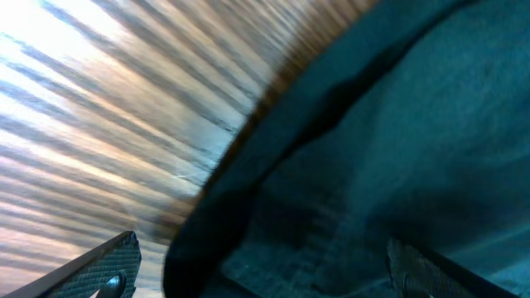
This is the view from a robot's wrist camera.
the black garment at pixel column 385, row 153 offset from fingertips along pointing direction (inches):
0.4
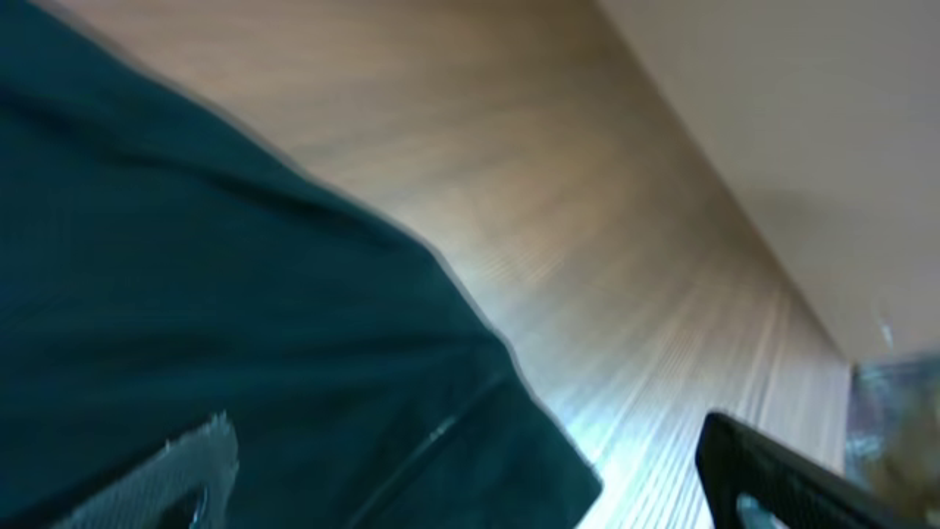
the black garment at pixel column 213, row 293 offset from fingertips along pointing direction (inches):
5.1
